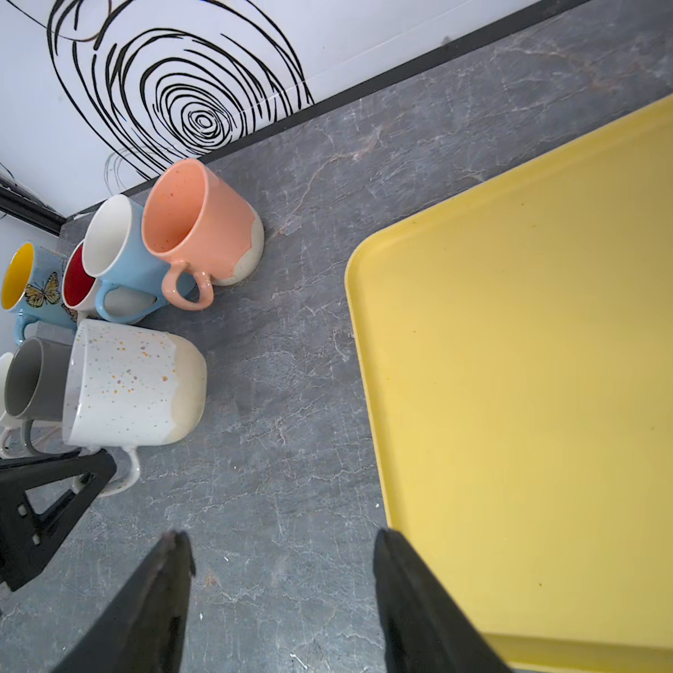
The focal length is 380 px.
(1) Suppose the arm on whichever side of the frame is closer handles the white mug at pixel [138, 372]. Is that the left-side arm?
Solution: yes
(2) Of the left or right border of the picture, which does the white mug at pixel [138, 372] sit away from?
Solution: right
